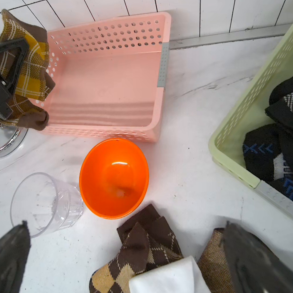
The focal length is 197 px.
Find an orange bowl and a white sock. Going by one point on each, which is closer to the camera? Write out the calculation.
Orange bowl: at (113, 179), depth ≈ 33.7 cm
White sock: at (168, 283), depth ≈ 23.4 cm
Comparison: 23.4 < 33.7
Closer to the camera: white sock
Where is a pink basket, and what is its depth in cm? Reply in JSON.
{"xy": [110, 84], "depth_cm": 43.4}
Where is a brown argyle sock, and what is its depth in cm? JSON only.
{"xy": [144, 252], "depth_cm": 25.4}
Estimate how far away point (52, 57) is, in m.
0.469
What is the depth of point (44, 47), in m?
0.289
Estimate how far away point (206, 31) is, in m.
0.408
